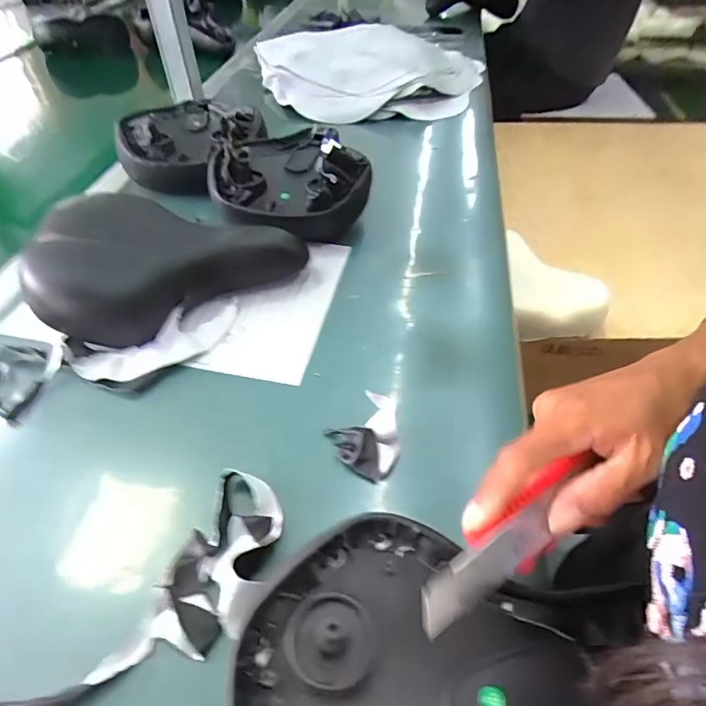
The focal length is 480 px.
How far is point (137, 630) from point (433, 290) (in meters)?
0.366

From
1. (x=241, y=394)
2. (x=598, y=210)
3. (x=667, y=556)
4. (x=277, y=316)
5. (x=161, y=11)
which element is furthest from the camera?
(x=598, y=210)

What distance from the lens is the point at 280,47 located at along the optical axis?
957 millimetres

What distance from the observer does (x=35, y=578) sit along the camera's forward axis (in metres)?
0.317

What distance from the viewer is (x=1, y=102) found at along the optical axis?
1.075 m

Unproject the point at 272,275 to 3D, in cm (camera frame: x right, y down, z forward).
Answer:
(-8.2, -7.9, 48.2)

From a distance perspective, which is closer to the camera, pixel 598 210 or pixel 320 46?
pixel 320 46

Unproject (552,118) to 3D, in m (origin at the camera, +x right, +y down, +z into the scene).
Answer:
(0.563, -0.664, 1.350)

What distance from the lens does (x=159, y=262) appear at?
44.6cm

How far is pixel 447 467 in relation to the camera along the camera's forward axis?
36.1cm

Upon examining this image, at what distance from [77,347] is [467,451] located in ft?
1.151

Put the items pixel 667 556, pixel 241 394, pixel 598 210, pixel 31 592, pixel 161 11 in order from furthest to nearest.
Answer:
pixel 598 210
pixel 161 11
pixel 241 394
pixel 31 592
pixel 667 556

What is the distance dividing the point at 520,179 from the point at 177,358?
39.37 inches

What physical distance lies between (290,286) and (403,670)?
0.358 meters

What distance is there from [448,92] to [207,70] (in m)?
0.626

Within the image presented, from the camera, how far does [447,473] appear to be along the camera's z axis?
1.172 feet

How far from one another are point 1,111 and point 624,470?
4.645ft

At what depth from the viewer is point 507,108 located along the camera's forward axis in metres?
1.288

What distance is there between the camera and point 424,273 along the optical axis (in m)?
0.502

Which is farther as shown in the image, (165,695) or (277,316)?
(277,316)

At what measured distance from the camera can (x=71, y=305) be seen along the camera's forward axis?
399mm

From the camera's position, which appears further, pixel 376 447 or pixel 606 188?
pixel 606 188

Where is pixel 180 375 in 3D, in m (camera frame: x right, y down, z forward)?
(-0.147, 0.019, 0.408)
